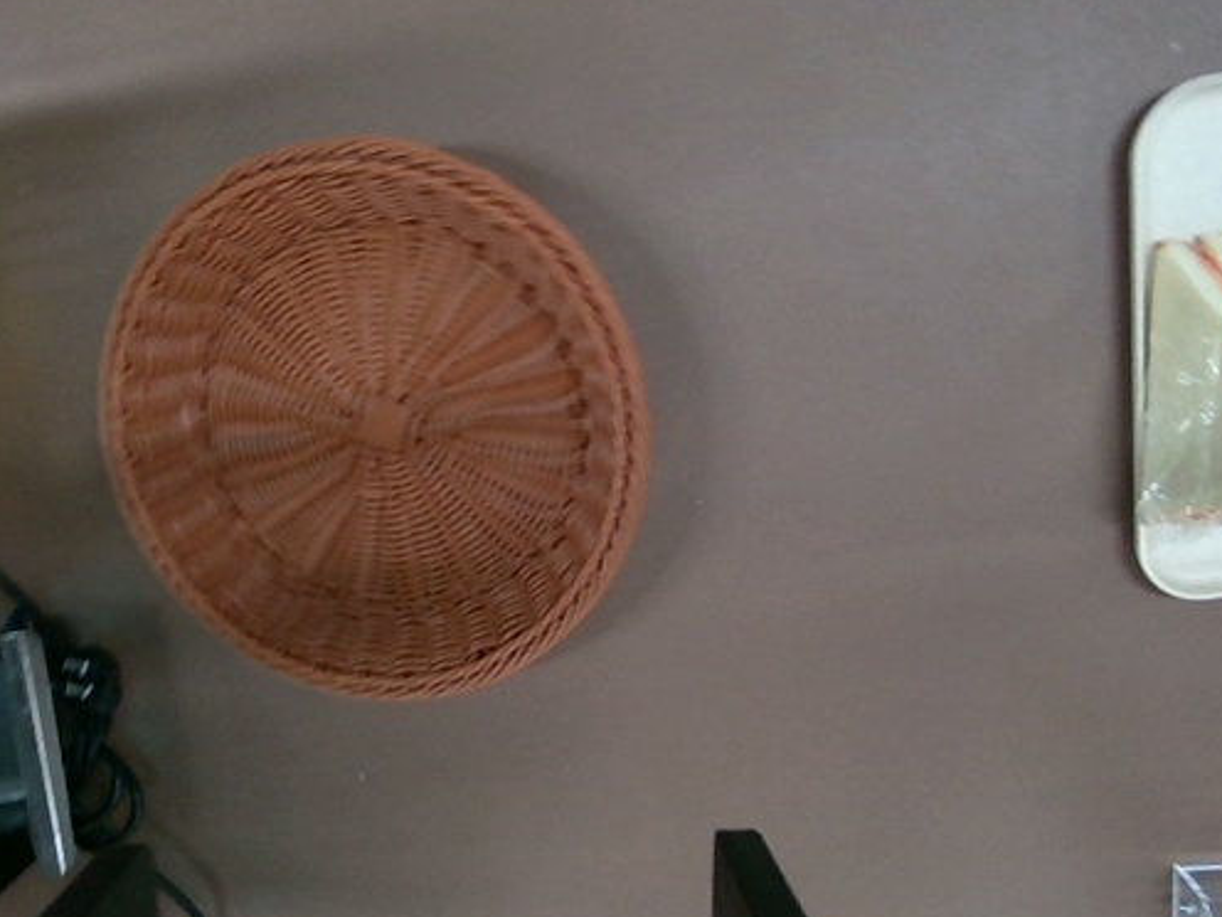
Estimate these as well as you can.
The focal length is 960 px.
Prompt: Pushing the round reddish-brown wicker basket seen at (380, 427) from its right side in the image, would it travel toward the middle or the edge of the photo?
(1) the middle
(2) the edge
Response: (2)

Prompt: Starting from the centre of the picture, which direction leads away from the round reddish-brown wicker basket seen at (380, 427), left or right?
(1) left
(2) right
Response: (2)

